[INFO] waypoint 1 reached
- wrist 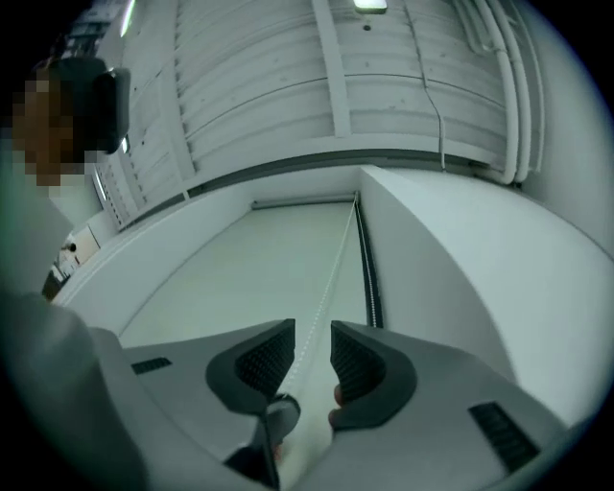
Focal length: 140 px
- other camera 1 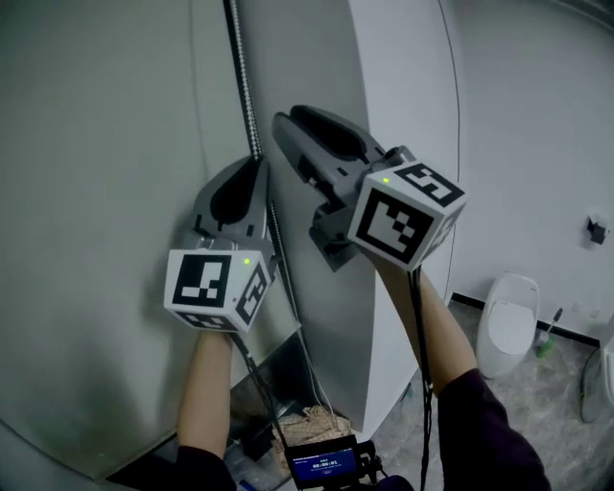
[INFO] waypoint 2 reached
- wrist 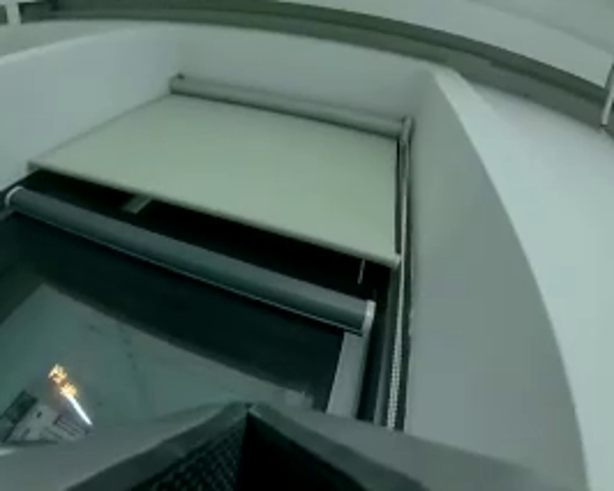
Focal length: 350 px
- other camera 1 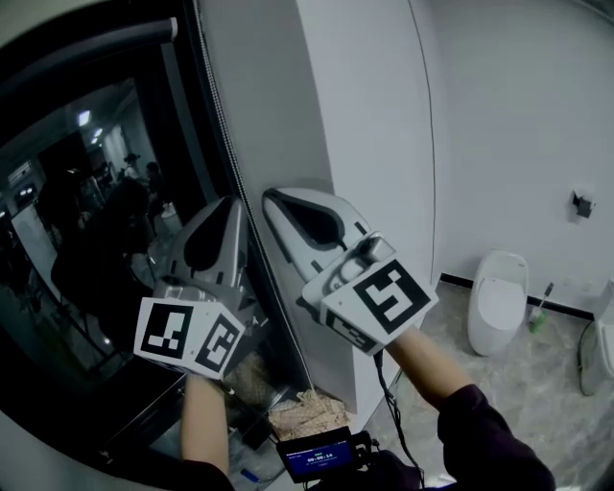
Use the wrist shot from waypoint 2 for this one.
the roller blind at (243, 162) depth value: 0.705 m
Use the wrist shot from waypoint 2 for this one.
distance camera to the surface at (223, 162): 0.691 m
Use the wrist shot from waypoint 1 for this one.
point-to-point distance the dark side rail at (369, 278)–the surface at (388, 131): 1.123 m
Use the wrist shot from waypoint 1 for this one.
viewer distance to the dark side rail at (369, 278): 0.360 m
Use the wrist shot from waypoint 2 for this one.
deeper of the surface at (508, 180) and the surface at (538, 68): the surface at (538, 68)
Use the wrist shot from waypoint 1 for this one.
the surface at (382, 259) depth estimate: 0.322 m
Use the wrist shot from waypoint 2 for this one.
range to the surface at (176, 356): 0.392 m
